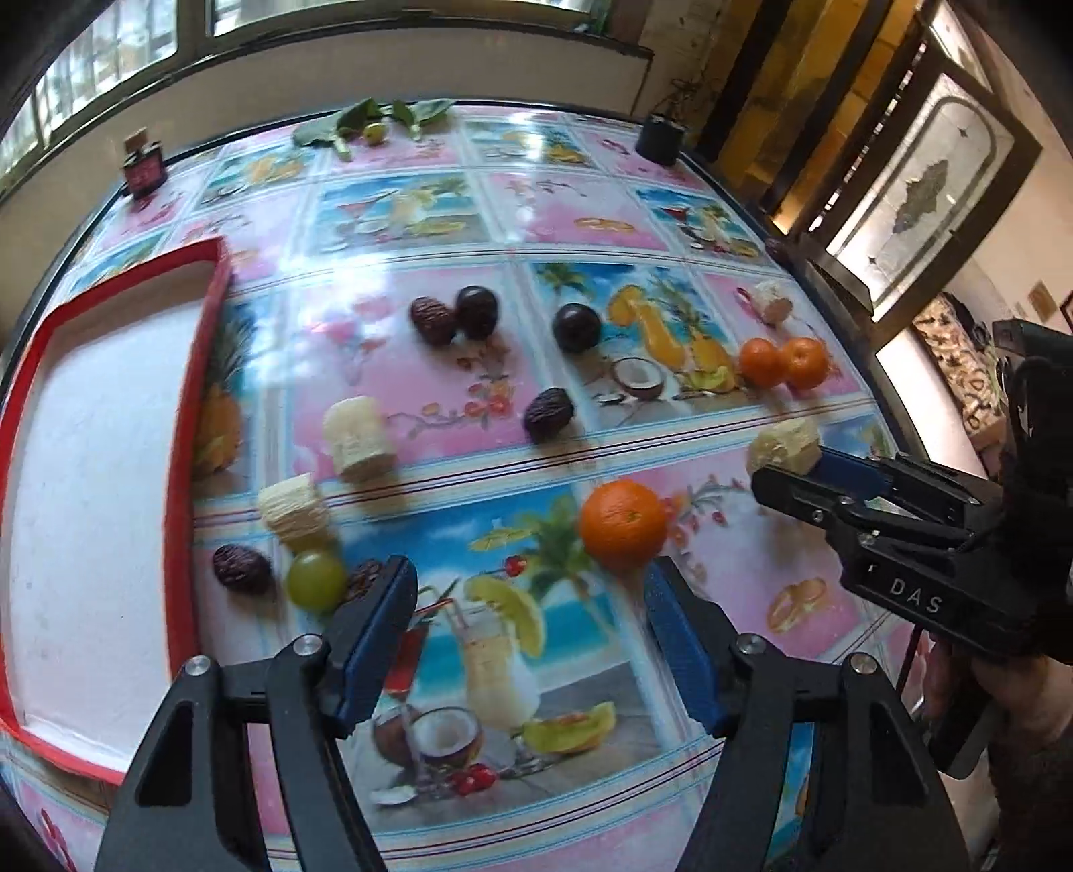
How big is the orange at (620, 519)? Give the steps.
Actual size ≈ 3.5 cm
Opposite edges: (608, 483), (637, 568)
Size in the image = √((637 - 608)² + (568 - 483)²) = 90 px
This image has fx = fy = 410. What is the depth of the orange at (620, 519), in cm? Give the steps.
Depth = focal length × actual size / size in the image = 410 × 3.5 / 90 = 15.9 cm
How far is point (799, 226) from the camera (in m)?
1.210
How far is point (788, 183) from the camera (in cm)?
98.2
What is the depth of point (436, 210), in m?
0.263
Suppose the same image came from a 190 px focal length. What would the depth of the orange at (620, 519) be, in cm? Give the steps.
Depth = focal length × actual size / size in the image = 190 × 3.5 / 90 = 7.4 cm
